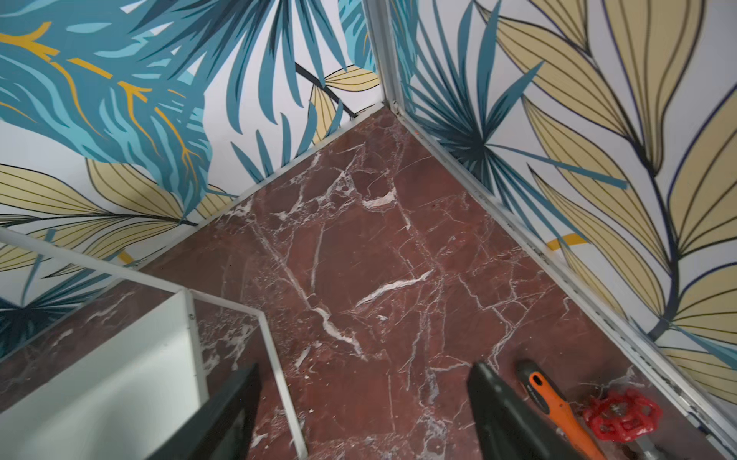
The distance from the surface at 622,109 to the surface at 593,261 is 20.3 cm.
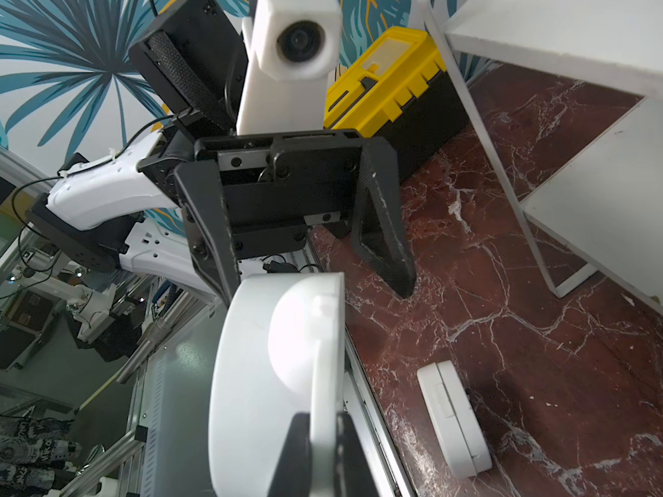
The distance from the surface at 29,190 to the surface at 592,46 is 81.5 cm.
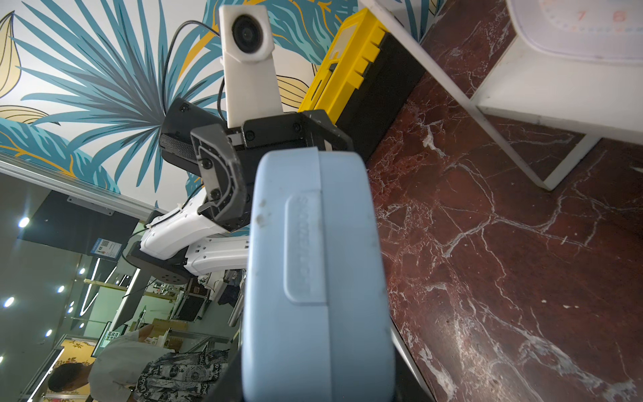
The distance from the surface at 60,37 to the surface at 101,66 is 7.2 cm.
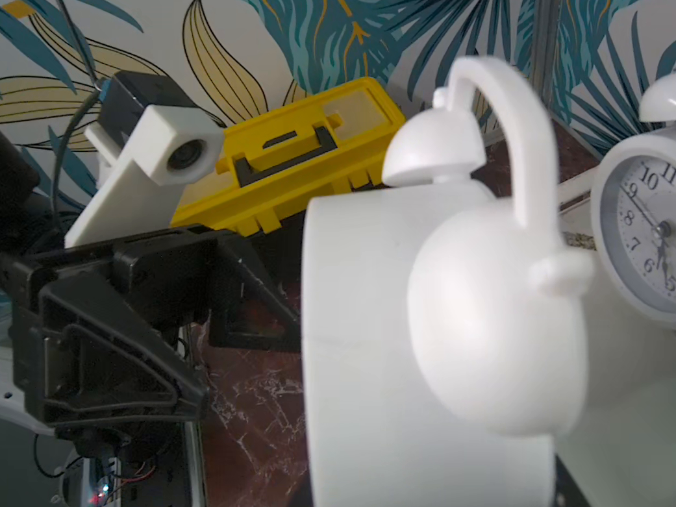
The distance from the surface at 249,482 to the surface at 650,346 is 48.6 cm.
